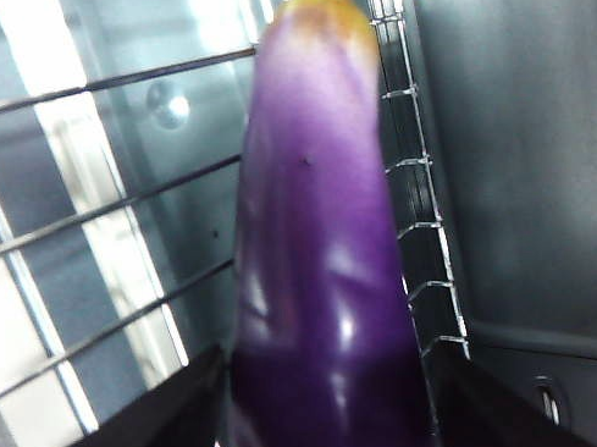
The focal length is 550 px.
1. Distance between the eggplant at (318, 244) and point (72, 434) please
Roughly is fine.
The estimated distance from point (72, 434) to the eggplant at (318, 244) is 5 inches.
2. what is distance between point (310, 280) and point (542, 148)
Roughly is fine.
Between point (310, 280) and point (542, 148), the distance is 7 inches.
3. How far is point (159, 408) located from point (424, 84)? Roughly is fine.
Point (159, 408) and point (424, 84) are 8 inches apart.
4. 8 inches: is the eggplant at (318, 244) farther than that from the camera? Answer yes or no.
No.
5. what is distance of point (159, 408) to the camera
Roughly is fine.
Point (159, 408) lies at roughly 4 inches from the camera.
